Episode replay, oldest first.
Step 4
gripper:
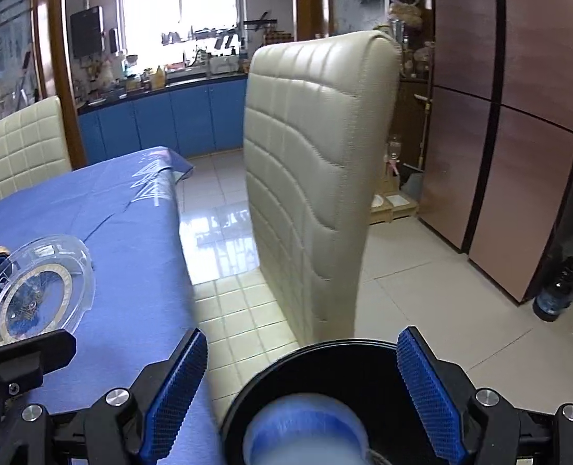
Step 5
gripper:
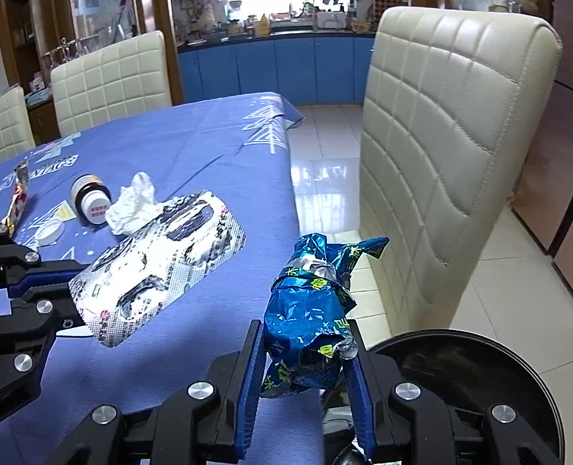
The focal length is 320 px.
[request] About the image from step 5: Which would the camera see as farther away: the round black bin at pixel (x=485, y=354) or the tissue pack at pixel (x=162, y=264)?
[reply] That's the round black bin.
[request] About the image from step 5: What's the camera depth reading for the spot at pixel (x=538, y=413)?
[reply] The spot at pixel (x=538, y=413) sits about 7.2 inches away.
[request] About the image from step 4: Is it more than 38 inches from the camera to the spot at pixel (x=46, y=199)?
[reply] no
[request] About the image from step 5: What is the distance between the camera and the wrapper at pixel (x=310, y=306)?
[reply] Somewhere near 4.2 inches.
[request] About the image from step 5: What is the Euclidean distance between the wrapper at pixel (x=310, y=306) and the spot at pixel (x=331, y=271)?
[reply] Roughly 0.8 inches in a straight line.
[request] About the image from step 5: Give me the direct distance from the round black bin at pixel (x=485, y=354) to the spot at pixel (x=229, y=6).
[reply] Around 145.3 inches, point to point.
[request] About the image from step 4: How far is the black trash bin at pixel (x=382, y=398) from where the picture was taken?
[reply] I'd say 12.3 inches.
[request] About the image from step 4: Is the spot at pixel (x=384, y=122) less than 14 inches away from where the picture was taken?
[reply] yes
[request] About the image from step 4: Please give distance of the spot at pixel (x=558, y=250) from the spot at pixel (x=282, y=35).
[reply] It comes to 130.9 inches.
